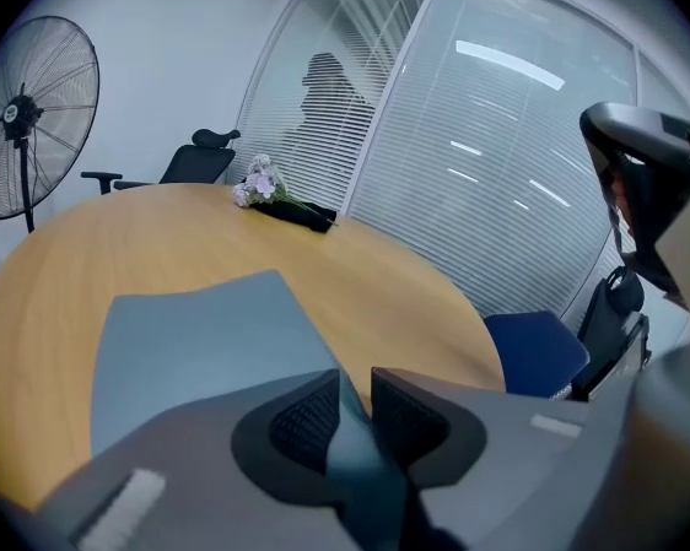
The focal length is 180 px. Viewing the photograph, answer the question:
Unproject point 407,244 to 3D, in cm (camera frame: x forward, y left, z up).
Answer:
(76.8, -26.9, 13.5)

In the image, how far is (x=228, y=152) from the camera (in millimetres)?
839

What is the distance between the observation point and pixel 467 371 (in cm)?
18.5

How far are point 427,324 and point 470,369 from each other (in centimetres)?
8.7

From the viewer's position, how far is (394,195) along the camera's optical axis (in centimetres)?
73.7

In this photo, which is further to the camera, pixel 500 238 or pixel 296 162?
pixel 296 162

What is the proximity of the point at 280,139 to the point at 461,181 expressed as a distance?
3.268 feet

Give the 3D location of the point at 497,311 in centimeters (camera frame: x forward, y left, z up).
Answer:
(63.0, -64.6, -15.1)

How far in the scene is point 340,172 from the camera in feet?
2.67

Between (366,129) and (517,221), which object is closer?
(517,221)

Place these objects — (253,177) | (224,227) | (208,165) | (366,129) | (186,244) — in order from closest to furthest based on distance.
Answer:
1. (186,244)
2. (224,227)
3. (253,177)
4. (366,129)
5. (208,165)

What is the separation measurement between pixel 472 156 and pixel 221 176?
1.61 metres

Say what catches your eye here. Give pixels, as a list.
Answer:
- notebook (200, 339)

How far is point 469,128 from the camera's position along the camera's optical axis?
20.28 inches

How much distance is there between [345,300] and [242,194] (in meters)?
0.40

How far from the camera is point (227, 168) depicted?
119.8 centimetres

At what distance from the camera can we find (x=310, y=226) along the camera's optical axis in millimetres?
464

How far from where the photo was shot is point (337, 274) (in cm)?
29.6
